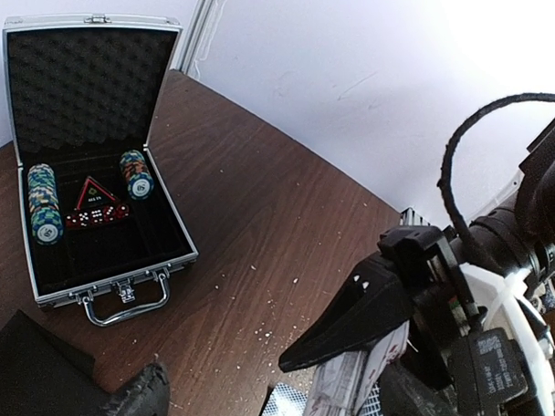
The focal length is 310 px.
Taken left-right from the claw, the metal case seen at x=83, y=294 is located 8.1 in left.
Only counting the approach direction, the metal case seen at x=83, y=294 is forward of the fingertip plane by 6.3 in.
